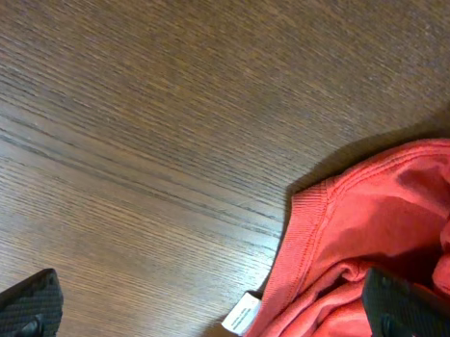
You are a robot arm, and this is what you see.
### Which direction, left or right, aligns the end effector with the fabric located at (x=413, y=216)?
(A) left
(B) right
B

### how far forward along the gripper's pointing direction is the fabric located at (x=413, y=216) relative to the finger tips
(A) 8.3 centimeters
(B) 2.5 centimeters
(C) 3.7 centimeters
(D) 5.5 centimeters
A

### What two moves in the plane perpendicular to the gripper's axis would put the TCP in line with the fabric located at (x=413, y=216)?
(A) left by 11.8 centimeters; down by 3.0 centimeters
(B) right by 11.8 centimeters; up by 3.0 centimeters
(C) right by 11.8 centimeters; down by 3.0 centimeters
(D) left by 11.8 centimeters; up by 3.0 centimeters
C

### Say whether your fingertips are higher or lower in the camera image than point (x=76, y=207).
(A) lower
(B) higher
A

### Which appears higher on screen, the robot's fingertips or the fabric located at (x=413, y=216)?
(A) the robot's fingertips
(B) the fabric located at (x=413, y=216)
B

